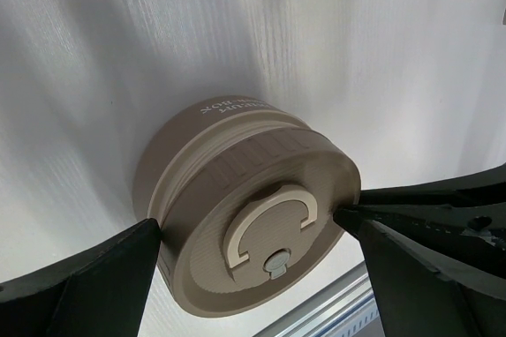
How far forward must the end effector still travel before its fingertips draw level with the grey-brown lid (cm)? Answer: Approximately 1 centimetre.
